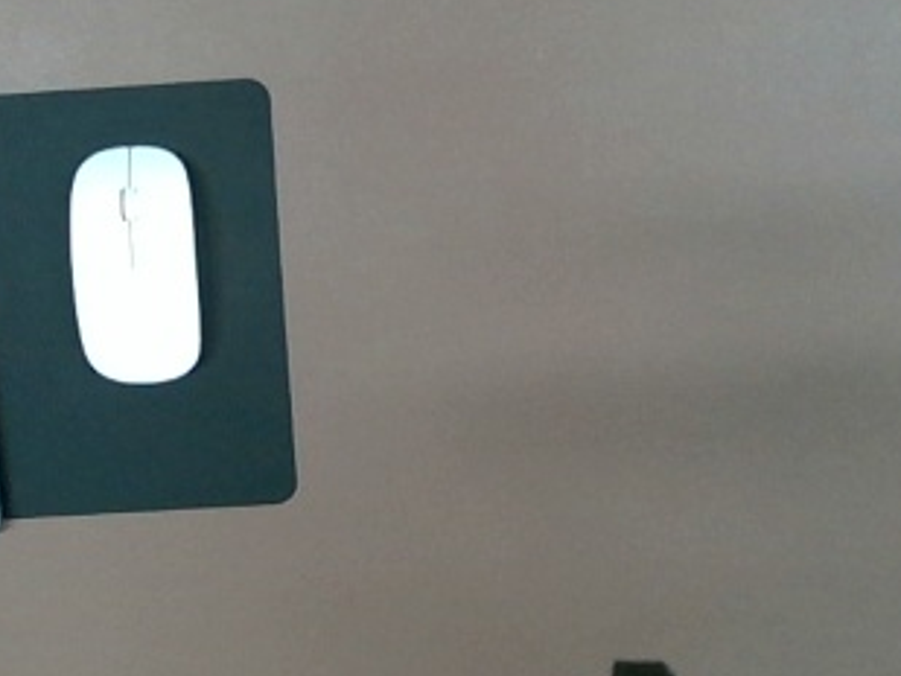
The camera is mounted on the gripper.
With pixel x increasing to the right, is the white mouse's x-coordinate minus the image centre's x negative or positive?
negative
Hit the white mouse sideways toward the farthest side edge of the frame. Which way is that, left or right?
right
